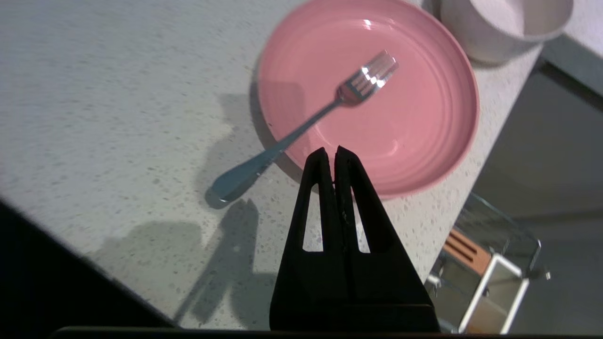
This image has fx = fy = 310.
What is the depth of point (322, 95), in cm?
26.9
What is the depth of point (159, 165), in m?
0.25
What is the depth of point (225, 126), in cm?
27.0
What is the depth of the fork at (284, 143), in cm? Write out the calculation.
Real span ≈ 20.3 cm
Opposite edges: (212, 200), (394, 59)
Apparent span = sqrt((394 - 212)^2 + (200 - 59)^2) = 230 px
Distance from the camera = focal length * real span / apparent span = 310 * 20.3 / 230 = 27.4 cm
